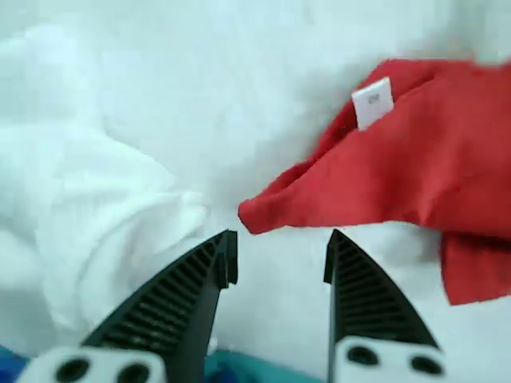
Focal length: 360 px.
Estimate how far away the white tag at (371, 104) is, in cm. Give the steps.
Actual size ≈ 1.6 cm
Edge pixels: (355, 113), (391, 94)
Size in pixels = √((391 − 355)² + (113 − 94)²) = 41 px
Distance = focal length × actual size ÷ size in pixels = 360 × 1.6 ÷ 41 = 14.0 cm
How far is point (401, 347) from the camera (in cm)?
7.6
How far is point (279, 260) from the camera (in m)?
0.19
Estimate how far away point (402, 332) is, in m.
0.08
